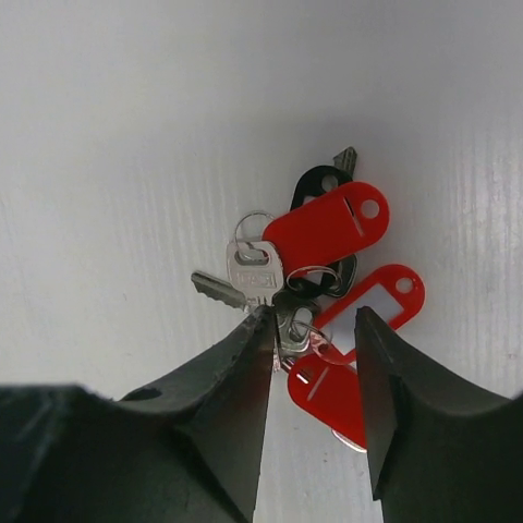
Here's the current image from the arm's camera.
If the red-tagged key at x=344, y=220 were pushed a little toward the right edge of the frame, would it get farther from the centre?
yes
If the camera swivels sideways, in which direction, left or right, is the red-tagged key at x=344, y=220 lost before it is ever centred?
left
